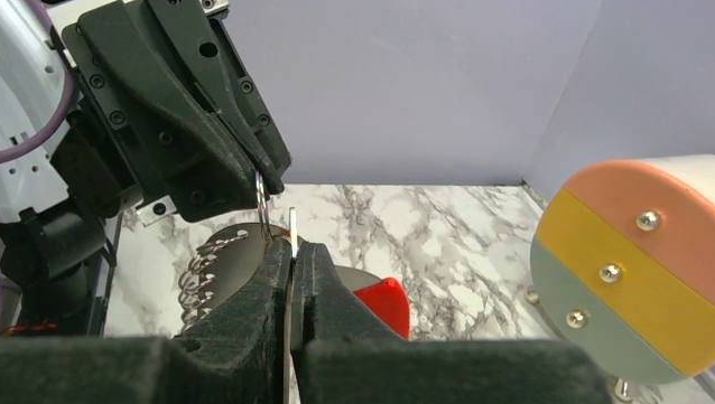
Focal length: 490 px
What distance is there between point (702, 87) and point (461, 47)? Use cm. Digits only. 32.8
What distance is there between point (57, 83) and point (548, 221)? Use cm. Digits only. 55.1
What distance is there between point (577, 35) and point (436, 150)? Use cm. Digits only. 30.1
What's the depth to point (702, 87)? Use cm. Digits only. 66.4
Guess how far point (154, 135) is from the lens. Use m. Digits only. 0.208
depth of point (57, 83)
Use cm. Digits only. 31.0
